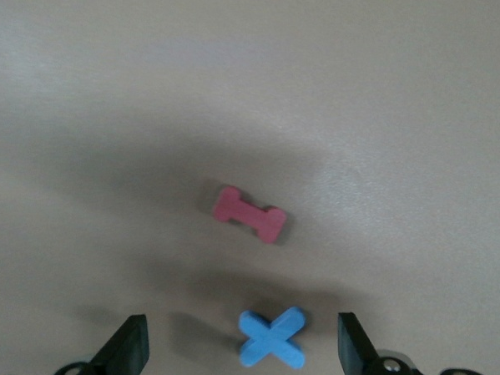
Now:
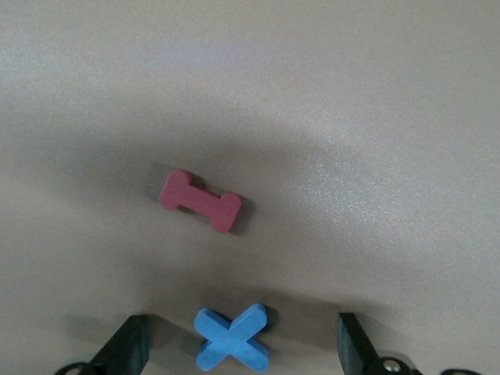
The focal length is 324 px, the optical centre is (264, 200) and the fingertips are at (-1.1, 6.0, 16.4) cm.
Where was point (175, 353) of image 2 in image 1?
[217, 350]
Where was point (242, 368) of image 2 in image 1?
[281, 365]
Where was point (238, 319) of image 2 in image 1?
[278, 320]
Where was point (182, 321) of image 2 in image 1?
[226, 320]
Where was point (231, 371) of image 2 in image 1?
[271, 367]
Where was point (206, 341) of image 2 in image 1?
[248, 339]
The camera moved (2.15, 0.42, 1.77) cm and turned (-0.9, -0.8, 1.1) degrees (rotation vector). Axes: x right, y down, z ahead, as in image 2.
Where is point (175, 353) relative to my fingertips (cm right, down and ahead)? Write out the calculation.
Same point in image 1: (217, 350)
Lens distortion: small
Without the rotation = (217, 350) rotated by (0.9, 0.8, -1.1) degrees = (225, 344)
Disparity in x = 225 − 175 = 50 px
Pixels from centre = 225 − 264 = -39 px
Depth = (focal length × move right − pixels from centre × move ahead) / disparity = (324 × 2.15 − (-39) × 1.77) / 50 = (696.6 − (-69.03)) / 50 = 765.63 / 50 = 15.3 cm
Right of the camera = (x − centre x) × depth / focal length = (175 − 264) × 15.3 / 324 = -4.2 cm
Down from the camera = (y − centre y) × depth / focal length = (353 − 200) × 15.3 / 324 = 7.2 cm
From the fingertips = (right, down, depth) − fingertips = (-4.2, 7.2, 15.3) − (-1.1, 6.0, 16.4) = (-3.1, 1.2, -1.1) cm
Is that point where the fingertips would close? maybe
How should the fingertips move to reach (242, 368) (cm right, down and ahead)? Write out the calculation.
Same point in image 1: (281, 365)
Lens distortion: small
Without the rotation = (281, 365) rotated by (0.9, 0.8, -1.1) degrees = (288, 358)
Disparity in x = 288 − 242 = 46 px
Pixels from centre = 288 − 264 = 24 px
Depth = (focal length × move right − pixels from centre × move ahead) / disparity = (324 × 2.15 − 24 × 1.77) / 46 = (696.6 − 42.48) / 46 = 654.12 / 46 = 14.2 cm
Right of the camera = (x − centre x) × depth / focal length = (242 − 264) × 14.2 / 324 = -1.0 cm
Down from the camera = (y − centre y) × depth / focal length = (368 − 200) × 14.2 / 324 = 7.4 cm
From the fingertips = (right, down, depth) − fingertips = (-1.0, 7.4, 14.2) − (-1.1, 6.0, 16.4) = (0.1, 1.4, -2.2) cm
Is that point where the fingertips would close? maybe
